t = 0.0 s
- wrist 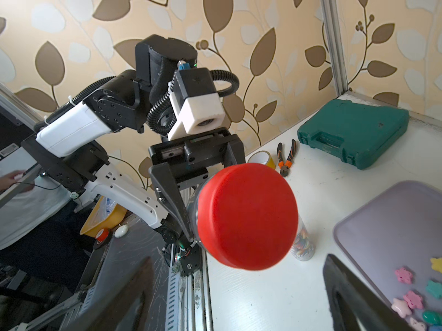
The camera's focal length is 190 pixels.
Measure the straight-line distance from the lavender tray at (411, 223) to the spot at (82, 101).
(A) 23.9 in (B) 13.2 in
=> A
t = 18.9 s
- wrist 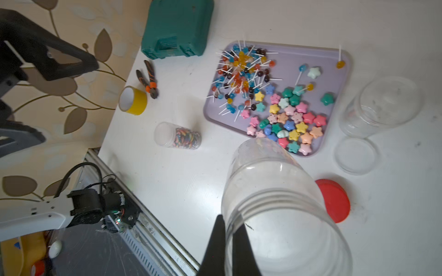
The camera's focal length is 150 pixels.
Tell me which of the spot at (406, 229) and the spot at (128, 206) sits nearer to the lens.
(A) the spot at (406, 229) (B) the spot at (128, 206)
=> A
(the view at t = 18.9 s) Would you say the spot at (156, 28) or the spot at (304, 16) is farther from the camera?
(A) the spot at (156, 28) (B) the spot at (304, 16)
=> A
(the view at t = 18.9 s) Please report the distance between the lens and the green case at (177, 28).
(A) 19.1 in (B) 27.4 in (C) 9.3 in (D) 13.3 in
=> A
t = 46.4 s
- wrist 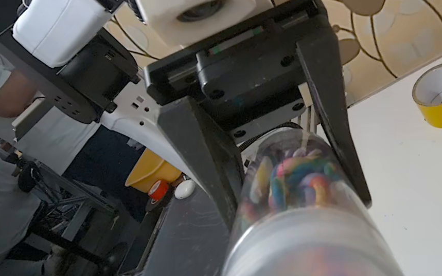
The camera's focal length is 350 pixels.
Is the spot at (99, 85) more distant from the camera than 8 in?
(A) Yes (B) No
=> A
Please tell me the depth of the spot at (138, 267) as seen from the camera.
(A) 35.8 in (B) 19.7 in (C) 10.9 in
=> A
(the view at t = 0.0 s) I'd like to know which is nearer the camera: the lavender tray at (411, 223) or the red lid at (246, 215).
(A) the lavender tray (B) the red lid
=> B
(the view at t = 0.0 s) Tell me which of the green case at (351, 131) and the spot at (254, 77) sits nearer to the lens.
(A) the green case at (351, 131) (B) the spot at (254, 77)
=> A
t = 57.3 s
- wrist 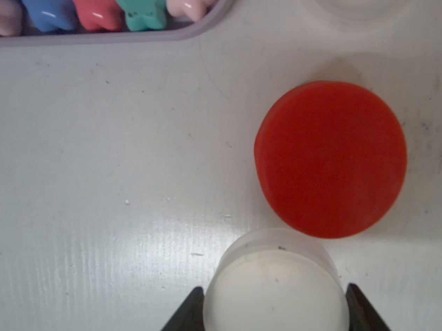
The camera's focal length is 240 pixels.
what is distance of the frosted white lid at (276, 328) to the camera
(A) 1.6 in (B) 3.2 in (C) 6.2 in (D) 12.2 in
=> B
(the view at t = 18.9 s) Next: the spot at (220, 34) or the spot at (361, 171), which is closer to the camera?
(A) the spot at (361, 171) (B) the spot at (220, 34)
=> A
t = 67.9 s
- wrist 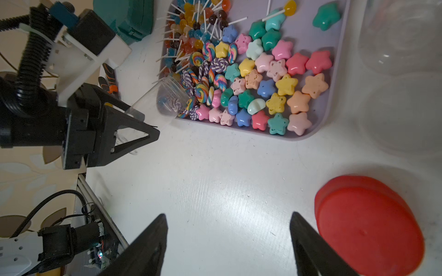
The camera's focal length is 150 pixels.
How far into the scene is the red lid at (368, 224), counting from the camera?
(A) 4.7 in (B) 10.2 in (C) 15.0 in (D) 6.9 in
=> A
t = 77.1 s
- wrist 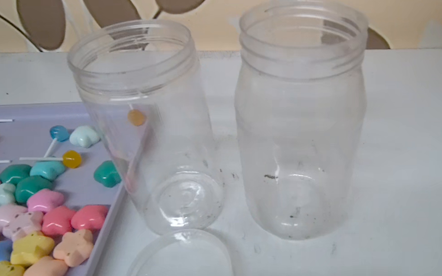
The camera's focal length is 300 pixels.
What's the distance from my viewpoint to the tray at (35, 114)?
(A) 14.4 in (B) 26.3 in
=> A
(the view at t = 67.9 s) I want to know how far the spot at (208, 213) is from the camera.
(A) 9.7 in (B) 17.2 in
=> A
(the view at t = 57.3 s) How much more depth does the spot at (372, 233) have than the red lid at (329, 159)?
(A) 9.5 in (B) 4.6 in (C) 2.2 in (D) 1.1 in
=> D
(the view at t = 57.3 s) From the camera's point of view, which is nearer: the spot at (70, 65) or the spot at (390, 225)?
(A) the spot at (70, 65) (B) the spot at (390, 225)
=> B
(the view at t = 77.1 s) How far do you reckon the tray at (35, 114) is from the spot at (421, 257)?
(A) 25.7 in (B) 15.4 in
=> B
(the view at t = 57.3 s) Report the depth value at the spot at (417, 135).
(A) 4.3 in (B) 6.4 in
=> A
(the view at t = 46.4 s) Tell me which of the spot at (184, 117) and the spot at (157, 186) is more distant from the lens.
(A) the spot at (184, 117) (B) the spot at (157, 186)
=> B
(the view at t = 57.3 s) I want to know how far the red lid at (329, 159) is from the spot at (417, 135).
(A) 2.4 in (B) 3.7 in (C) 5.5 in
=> A
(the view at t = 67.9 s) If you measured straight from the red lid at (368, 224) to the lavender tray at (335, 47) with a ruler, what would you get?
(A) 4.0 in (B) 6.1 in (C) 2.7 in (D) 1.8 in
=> B
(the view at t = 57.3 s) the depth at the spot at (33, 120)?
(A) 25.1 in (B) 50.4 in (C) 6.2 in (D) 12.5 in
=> C
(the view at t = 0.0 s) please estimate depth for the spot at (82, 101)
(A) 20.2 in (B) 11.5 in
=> B
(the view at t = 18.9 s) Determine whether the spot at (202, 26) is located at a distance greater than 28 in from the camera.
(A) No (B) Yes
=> A
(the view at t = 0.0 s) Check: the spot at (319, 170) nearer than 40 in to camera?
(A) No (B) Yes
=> B
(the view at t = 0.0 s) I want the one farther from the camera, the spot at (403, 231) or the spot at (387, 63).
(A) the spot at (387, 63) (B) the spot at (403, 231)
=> A
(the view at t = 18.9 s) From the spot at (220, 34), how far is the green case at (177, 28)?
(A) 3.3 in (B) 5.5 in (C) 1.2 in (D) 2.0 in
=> B
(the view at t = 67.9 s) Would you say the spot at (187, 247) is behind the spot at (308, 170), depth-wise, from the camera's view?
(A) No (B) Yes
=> B
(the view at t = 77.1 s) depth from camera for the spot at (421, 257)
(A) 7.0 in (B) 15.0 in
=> A
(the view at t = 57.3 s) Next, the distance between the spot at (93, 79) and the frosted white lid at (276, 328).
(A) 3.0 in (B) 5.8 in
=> B
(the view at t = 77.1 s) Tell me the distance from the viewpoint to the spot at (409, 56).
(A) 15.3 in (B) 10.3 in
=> A
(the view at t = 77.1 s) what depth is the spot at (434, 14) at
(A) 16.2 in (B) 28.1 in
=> A
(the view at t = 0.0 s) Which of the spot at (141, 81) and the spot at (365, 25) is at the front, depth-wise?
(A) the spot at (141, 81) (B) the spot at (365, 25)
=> A
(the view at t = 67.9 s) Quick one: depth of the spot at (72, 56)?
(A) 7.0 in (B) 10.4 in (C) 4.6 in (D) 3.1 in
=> A
